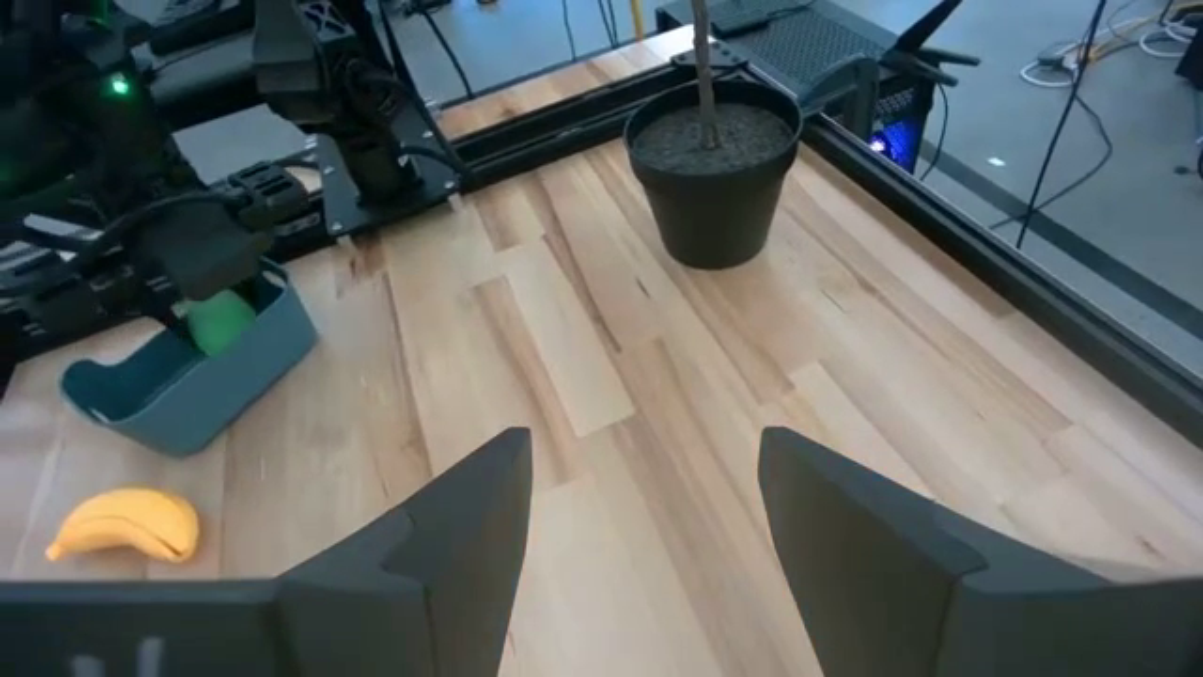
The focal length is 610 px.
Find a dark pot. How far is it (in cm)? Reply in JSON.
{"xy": [711, 207], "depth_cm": 40.3}
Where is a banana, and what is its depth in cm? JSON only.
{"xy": [140, 518], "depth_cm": 36.7}
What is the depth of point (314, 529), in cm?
37.5
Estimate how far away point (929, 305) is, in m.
0.405
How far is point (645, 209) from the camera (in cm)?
52.4
